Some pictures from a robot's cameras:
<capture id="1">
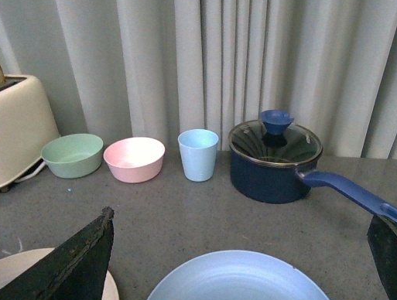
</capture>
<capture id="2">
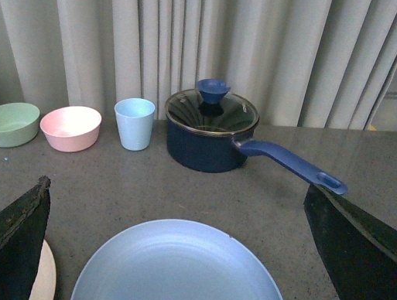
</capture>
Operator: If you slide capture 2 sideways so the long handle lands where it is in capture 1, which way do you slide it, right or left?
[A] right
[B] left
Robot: A
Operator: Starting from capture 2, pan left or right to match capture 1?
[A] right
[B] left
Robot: B
